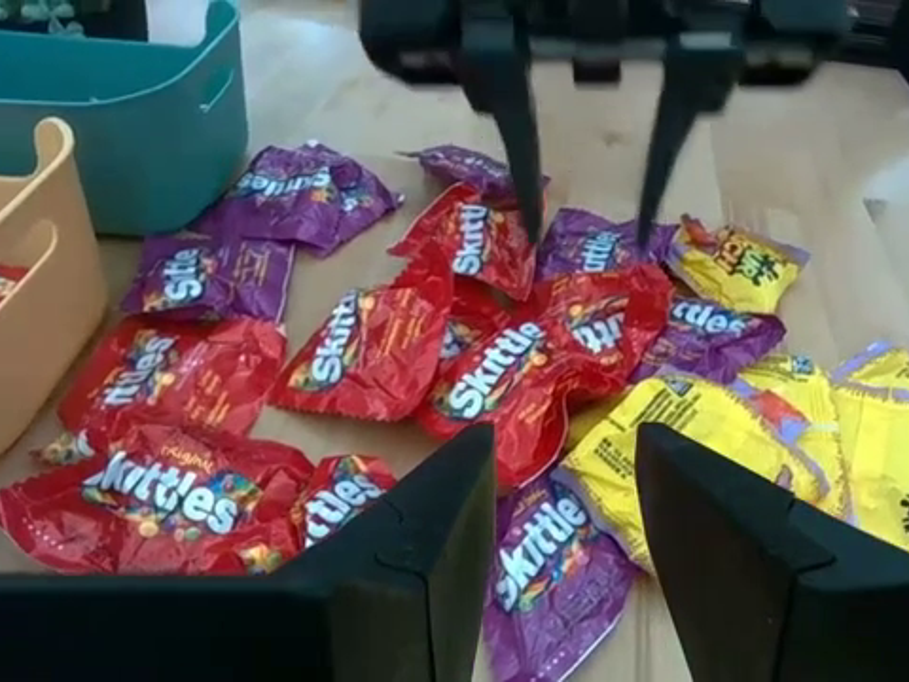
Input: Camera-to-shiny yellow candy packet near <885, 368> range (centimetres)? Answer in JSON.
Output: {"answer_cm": 26.8}
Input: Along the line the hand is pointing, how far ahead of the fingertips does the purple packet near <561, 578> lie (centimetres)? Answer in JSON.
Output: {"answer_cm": 5.9}
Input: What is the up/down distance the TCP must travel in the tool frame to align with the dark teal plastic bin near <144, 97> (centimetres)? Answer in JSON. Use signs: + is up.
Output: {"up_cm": 6.7}
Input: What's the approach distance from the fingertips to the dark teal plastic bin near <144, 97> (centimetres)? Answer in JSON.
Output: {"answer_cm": 18.4}
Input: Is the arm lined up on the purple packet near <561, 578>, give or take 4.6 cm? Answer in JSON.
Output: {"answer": false}
